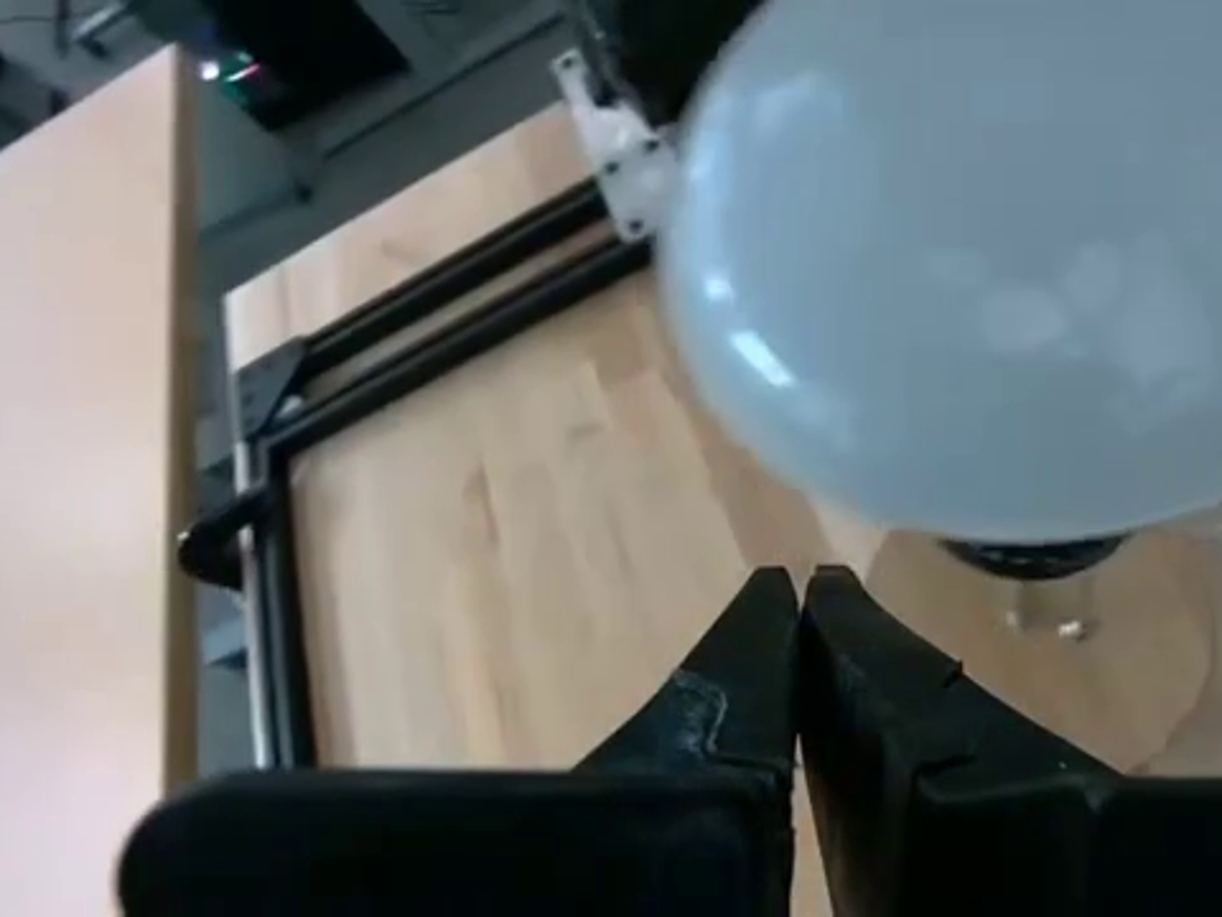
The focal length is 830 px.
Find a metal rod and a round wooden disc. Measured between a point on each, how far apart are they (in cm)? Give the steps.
Metal rod: at (574, 212), depth ≈ 55.0 cm
Round wooden disc: at (1111, 689), depth ≈ 35.6 cm
Offset across the image ≈ 37.8 cm
Depth offset = 55.0 - 35.6 = 19.4 cm
Distance = sqrt(offset across the image^2 + depth offset^2) = sqrt(37.8^2 + 19.4^2) = 42.5 cm
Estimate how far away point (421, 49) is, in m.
2.11
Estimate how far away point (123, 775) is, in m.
0.55
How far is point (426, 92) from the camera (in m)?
2.13
